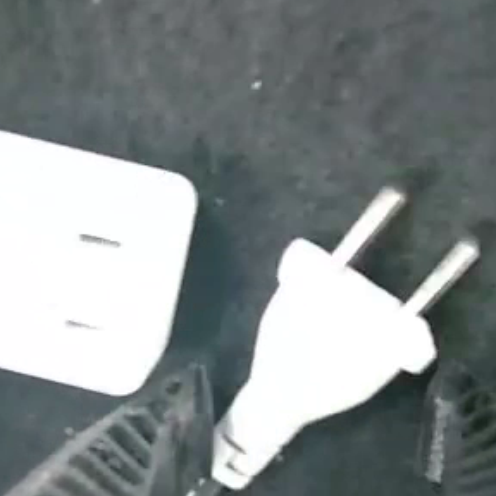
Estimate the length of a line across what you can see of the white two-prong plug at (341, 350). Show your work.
True span ≈ 2.2 cm
Opposite edges: (263, 318), (398, 374)
Span in pixels = √((398 - 263)² + (374 - 318)²) = 146 px
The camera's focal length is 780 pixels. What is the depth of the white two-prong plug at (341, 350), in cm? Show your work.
Distance = focal length × true span / span in pixels = 780 × 2.2 / 146 = 11.8 cm
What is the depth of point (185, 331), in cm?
12.5
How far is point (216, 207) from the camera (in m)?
0.120
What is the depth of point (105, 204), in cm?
10.3
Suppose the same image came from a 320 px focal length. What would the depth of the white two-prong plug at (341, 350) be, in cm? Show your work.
Distance = focal length × true span / span in pixels = 320 × 2.2 / 146 = 4.8 cm
